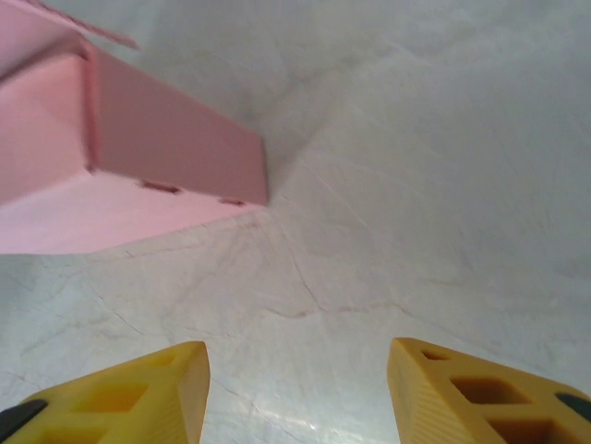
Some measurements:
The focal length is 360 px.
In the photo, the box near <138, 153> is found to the left of the gripper.
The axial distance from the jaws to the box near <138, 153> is 5.0 cm.
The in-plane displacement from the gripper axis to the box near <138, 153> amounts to 5.3 cm to the left and 4.0 cm up.
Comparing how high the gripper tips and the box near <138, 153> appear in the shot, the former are lower.
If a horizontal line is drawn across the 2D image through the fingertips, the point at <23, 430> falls below it.
